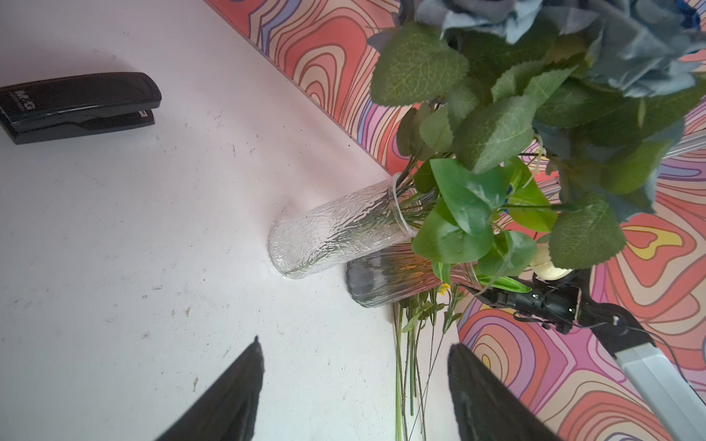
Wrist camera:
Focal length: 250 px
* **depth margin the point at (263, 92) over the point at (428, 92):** 30.7 centimetres
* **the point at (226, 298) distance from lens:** 27.8 centimetres
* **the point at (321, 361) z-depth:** 35.4 centimetres
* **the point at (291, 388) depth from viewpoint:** 30.7 centimetres
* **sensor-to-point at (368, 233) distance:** 26.7 centimetres
